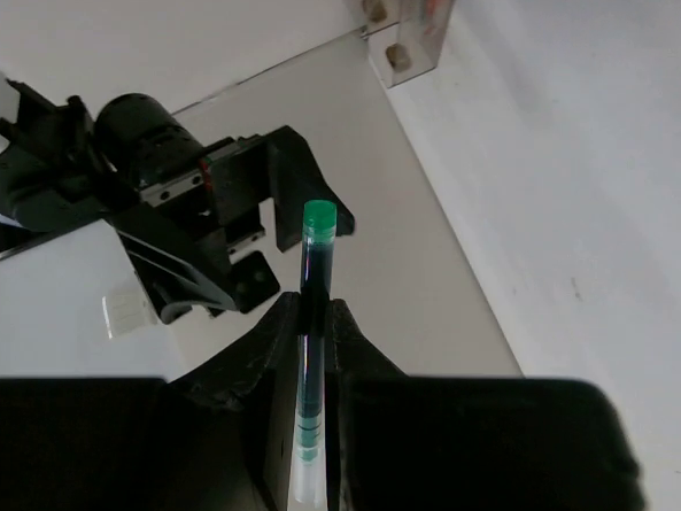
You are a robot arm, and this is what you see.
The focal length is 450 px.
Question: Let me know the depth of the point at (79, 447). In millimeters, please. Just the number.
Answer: 31

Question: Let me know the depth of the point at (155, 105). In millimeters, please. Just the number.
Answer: 320

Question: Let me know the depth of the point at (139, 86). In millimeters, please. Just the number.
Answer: 780

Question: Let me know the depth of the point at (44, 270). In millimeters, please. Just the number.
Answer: 826

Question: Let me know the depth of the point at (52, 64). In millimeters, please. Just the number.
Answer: 672

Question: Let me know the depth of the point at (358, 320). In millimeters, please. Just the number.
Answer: 767

